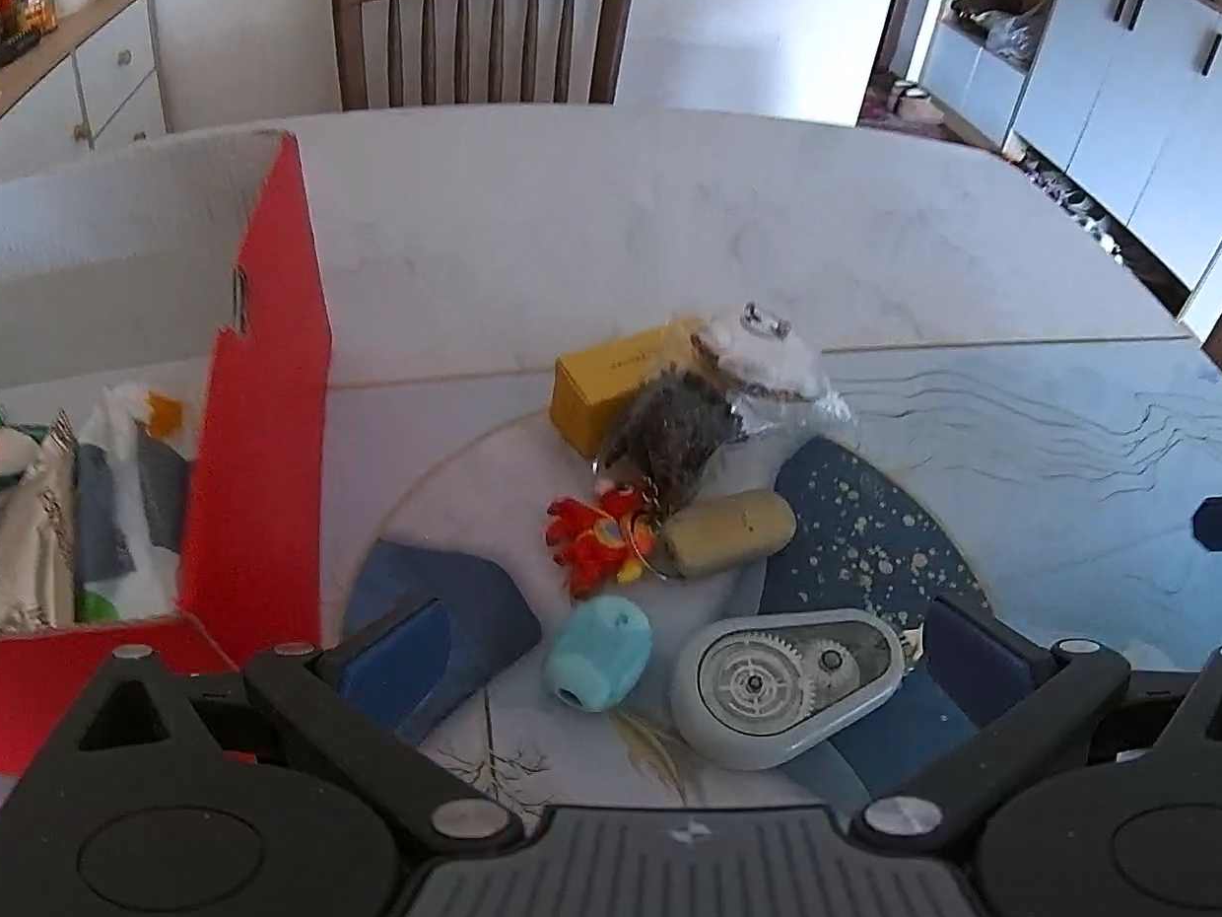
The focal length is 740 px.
Starting at the middle of the photo, does the path to the red box at column 251, row 398 head towards or away from the right border?
Answer:
Away from.
Seen from the camera, does reaching the grey tape dispenser at column 786, row 683 from its left put the hand between the turquoise sharpener at column 597, row 656 and the grey tape dispenser at column 786, row 683?
Answer:
Yes.
If this photo were placed immediately to the left of another photo, would the red box at column 251, row 398 be closer to the join than to this photo's outer edge?
Answer:
No.
